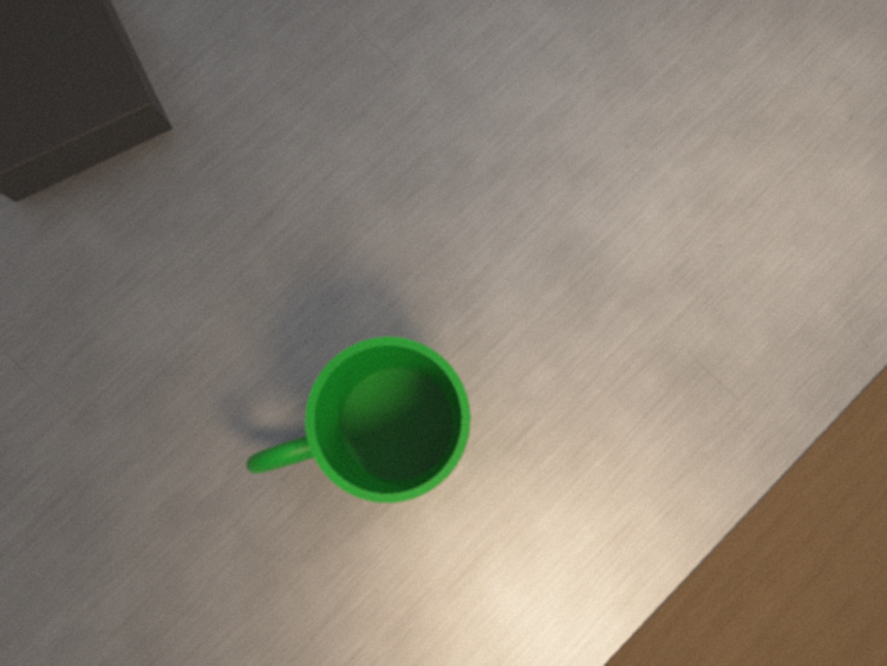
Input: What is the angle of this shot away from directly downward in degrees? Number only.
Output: 8
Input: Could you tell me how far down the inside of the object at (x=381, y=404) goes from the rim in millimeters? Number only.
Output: 90
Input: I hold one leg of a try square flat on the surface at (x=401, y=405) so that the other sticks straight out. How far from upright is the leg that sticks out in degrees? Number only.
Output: 0
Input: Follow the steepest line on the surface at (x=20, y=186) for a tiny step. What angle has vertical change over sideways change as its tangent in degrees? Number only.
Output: 90
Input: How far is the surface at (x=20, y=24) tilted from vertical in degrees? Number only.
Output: 90
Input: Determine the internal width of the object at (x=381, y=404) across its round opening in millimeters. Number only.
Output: 69
